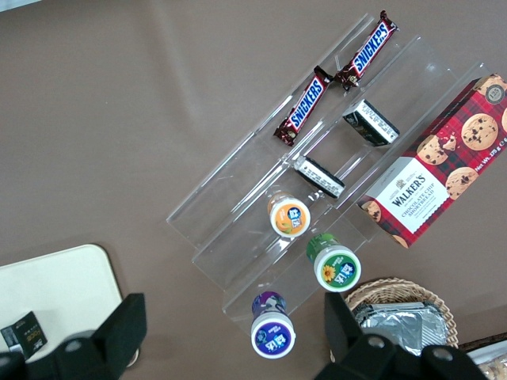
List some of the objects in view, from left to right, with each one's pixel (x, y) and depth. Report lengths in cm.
clear plastic tray: [254, 165]; 57.2 cm
wrapped chocolate candy: [287, 131]; 51.6 cm
small white-lidded jar: [289, 217]; 39.1 cm
wrapped chocolate candy: [349, 76]; 50.6 cm
round wicker basket: [394, 290]; 57.8 cm

